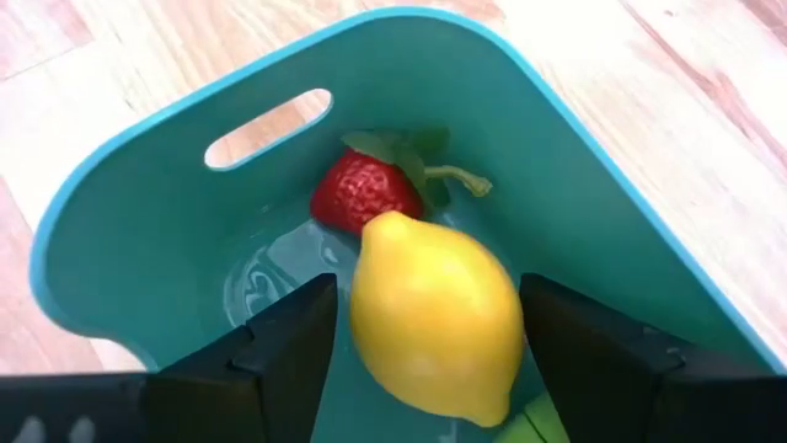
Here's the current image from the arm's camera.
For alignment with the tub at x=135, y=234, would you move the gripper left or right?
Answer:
Left.
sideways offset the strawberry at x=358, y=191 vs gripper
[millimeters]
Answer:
22mm left.
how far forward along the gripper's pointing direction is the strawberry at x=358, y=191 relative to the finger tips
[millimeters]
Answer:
~19mm.
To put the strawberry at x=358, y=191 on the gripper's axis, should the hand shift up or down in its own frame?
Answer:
Up.
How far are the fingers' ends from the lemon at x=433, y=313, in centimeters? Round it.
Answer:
~2cm.
